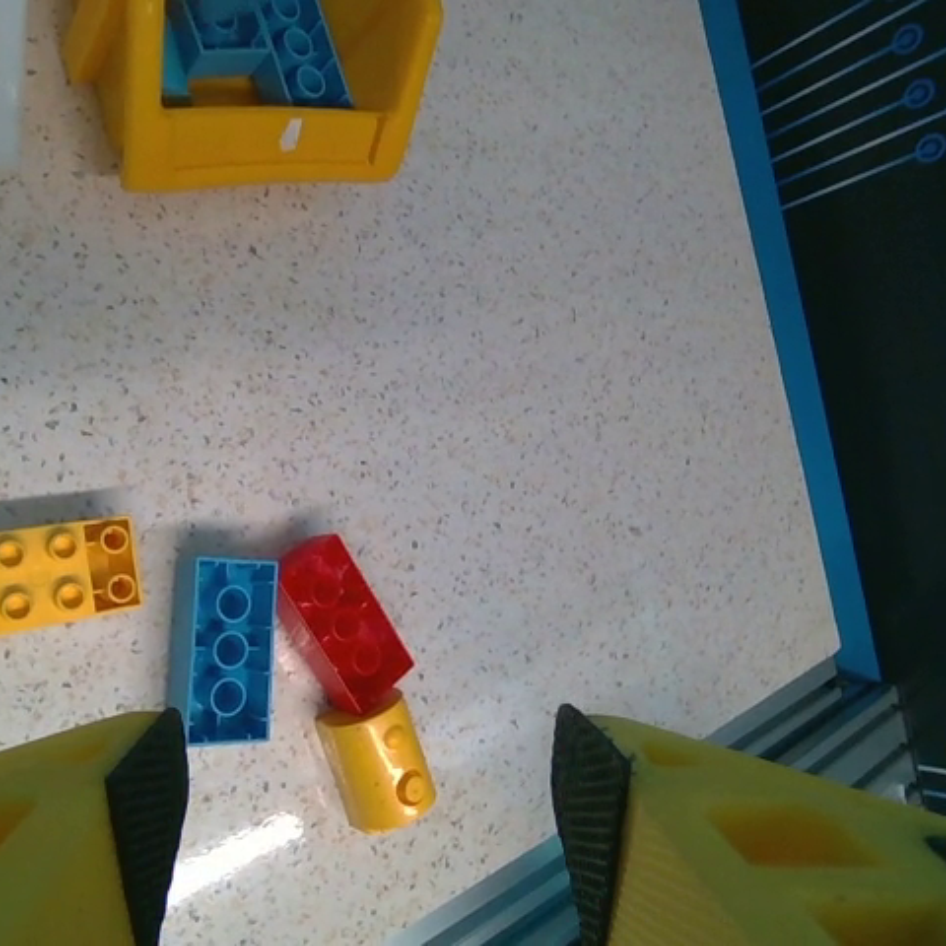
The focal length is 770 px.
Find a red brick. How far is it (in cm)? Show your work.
Pixel: (343, 621)
Opposite edges: (291, 548), (384, 701)
Span in pixels = √((384 - 291)² + (701 - 548)²) = 179 px
Physical span ≈ 7.0 cm
Distance = focal length · physical span / span in pixels = 770 · 7.0 / 179 = 30.1 cm
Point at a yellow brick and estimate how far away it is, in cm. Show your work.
Pixel: (32, 580)
Opposite edges: (24, 529), (38, 628)
Span in pixels = √((38 - 24)² + (628 - 529)²) = 100 px
Physical span ≈ 3.1 cm
Distance = focal length · physical span / span in pixels = 770 · 3.1 / 100 = 23.9 cm
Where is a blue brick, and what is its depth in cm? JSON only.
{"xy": [233, 647], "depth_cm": 27.4}
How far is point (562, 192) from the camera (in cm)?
42.9
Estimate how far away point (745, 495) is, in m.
0.489
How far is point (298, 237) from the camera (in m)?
0.331
